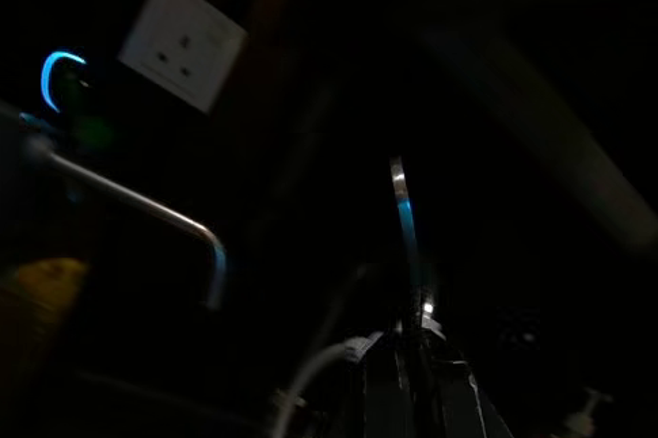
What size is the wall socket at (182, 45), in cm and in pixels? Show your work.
Physical size ~ 8.0 cm
Edges: (159, 85), (207, 5)
Size in the image = sqrt((207 - 159)**2 + (85 - 5)**2) = 93 px
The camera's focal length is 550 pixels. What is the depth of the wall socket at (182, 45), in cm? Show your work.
Depth = focal length * physical size / size in the image = 550 * 8.0 / 93 = 47.3 cm
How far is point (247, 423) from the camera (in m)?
0.598
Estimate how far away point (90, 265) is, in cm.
42.2
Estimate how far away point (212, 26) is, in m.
0.468
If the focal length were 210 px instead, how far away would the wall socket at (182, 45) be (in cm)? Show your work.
Depth = focal length * physical size / size in the image = 210 * 8.0 / 93 = 18.1 cm
